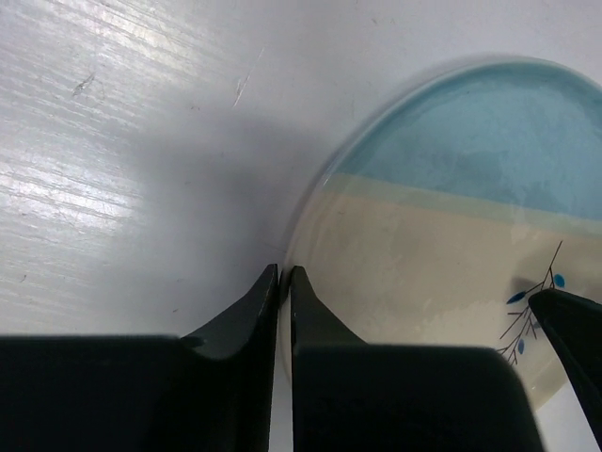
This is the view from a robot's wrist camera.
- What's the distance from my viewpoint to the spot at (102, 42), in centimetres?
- Its depth is about 11.4 cm.
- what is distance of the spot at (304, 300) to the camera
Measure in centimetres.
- Its depth is about 10.4 cm.
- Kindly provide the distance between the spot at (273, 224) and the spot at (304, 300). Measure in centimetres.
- 5.1 cm
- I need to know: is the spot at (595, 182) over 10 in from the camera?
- No
